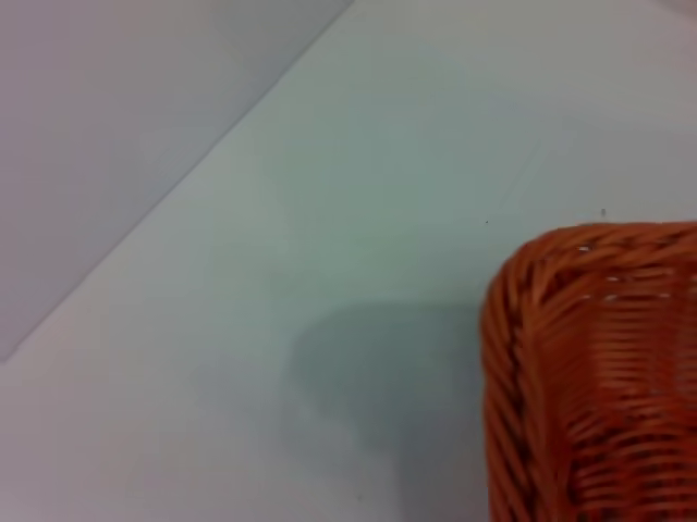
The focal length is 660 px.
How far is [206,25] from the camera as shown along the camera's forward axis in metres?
0.32

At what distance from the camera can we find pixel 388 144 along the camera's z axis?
0.36 meters

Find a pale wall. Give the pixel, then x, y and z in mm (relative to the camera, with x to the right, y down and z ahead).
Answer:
[99, 131], at (-108, -59, 298)

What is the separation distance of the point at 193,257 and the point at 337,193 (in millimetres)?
82

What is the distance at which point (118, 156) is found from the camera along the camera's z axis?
12.36 inches

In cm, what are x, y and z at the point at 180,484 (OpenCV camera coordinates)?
(-6.9, 9.5, 28.6)

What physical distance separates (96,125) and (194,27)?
0.07 m

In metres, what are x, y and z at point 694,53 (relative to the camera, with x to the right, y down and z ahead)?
(0.194, -0.116, 0.368)

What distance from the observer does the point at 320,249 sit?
1.099 ft

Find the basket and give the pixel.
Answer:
(588,371)

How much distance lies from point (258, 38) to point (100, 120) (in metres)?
0.10

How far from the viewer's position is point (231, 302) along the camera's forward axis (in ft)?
1.07

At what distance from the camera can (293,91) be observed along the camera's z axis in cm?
39.4

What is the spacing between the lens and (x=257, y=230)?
0.35 m

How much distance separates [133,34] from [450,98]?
174 mm

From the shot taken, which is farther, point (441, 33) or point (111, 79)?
point (441, 33)

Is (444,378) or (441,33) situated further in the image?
(441,33)

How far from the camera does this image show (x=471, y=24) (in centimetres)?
40.3
